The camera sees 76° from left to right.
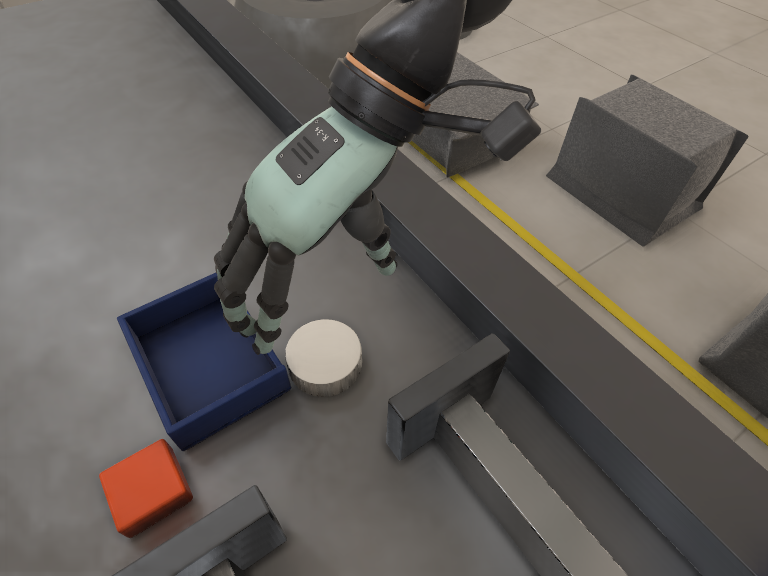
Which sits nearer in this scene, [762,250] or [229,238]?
[229,238]

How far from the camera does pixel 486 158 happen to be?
1867 mm

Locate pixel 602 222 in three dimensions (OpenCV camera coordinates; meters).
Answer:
(0.764, -0.229, 1.724)

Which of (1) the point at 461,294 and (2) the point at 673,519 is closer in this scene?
(2) the point at 673,519

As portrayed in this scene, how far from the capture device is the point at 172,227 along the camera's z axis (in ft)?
1.822

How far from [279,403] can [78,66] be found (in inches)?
26.91

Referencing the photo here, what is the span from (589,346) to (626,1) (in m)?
3.263

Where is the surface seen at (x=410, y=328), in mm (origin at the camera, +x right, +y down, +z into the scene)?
(26, 39, 476)

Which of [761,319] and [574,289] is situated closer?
[761,319]

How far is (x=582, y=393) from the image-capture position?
38.2cm

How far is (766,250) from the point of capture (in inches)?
65.11

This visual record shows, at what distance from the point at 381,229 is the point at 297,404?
0.598 feet

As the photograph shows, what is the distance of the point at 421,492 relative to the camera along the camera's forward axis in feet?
1.253

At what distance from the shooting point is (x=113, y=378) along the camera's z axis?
438 millimetres

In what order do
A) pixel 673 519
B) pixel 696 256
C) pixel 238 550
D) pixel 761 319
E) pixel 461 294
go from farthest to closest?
pixel 696 256, pixel 761 319, pixel 461 294, pixel 673 519, pixel 238 550

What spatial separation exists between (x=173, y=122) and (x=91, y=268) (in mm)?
266

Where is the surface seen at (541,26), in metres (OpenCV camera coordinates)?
(0.851, -1.412, 2.662)

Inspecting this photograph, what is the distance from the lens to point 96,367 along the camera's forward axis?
1.458ft

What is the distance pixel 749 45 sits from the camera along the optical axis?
256.6 cm

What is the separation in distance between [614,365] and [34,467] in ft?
1.537

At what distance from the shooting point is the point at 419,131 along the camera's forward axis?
0.980 ft

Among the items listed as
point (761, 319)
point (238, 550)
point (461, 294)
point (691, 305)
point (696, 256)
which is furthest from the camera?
point (696, 256)

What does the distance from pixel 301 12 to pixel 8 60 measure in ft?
5.095
